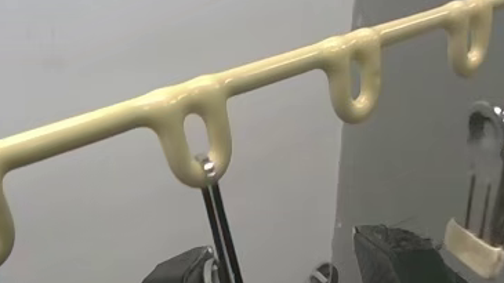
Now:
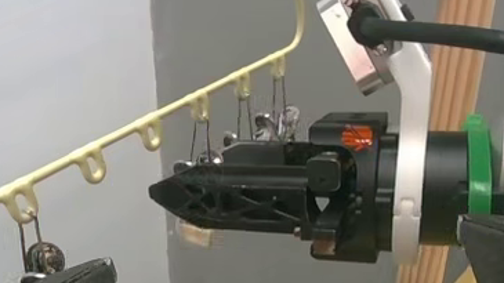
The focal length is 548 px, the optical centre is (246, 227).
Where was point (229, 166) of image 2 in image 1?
moved
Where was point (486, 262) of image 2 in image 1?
on the gripper
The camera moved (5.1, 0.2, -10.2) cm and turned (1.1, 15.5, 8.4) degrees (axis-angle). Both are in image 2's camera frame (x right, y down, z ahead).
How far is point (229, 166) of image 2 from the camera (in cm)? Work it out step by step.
Same point in image 1: it moved, so can't triangulate
Estimated depth: about 22.1 cm
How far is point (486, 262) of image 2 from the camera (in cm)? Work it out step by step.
Same point in image 1: it moves with the camera, so can't triangulate
Estimated depth: about 9.8 cm
